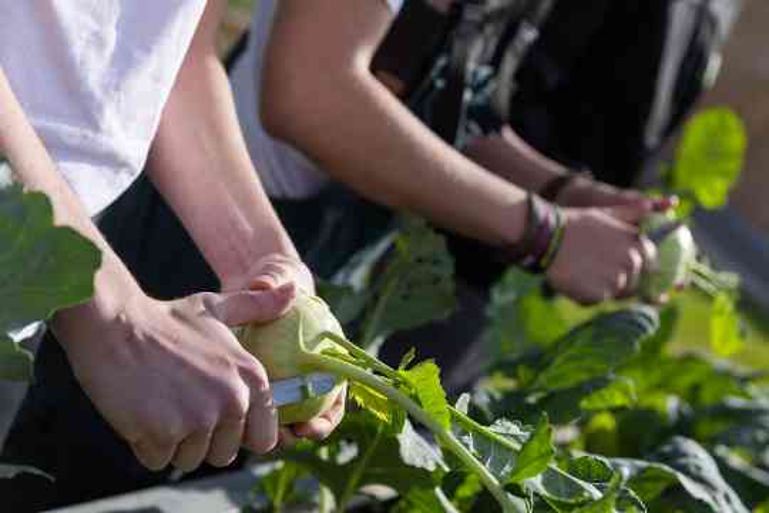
the kohlrabi bulb near (291, 349) distance from lens ... 1.20 metres
the kohlrabi bulb near (291, 349) aperture needed ... 0.08 metres
